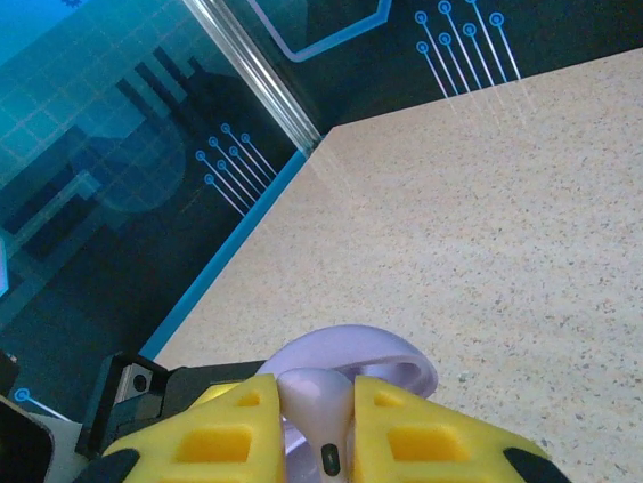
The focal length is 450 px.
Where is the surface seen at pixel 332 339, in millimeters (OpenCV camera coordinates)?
(3, 24, 108)

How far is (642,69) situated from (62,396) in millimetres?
839

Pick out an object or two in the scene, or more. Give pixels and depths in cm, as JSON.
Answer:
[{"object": "earbuds", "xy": [316, 404], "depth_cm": 8.4}]

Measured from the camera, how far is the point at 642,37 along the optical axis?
48.3 centimetres

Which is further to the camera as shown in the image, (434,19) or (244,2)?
(244,2)

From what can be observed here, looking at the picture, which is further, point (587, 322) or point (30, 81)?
point (30, 81)

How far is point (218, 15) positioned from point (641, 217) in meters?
0.713

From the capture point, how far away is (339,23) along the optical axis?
0.679 m

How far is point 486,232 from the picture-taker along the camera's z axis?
432 millimetres

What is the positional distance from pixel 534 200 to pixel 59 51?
2.178 feet

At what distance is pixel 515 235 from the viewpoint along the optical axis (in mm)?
407

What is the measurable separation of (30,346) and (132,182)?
0.281 metres

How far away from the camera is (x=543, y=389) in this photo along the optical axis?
30.1 cm

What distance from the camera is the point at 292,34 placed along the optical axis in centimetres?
74.6

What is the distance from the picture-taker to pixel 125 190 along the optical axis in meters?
0.698

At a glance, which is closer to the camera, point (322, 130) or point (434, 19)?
point (434, 19)

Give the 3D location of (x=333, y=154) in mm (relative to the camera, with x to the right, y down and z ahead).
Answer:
(21, -150, 773)

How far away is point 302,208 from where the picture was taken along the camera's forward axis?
70.0 cm
